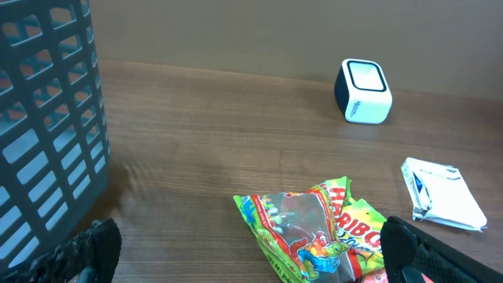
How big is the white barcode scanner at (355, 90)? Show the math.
True size ≈ 10.9 cm
Edge pixels: (334, 89), (390, 93)
Apparent size = √((390 − 334)² + (93 − 89)²) = 56 px
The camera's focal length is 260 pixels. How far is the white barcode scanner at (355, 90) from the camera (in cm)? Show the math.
Depth = focal length × true size / apparent size = 260 × 10.9 / 56 = 50.6 cm
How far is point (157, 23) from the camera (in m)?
0.553
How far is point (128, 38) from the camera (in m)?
0.572
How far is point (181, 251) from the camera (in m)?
0.274
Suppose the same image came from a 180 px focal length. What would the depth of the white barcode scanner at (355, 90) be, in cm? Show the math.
Depth = focal length × true size / apparent size = 180 × 10.9 / 56 = 35.0 cm
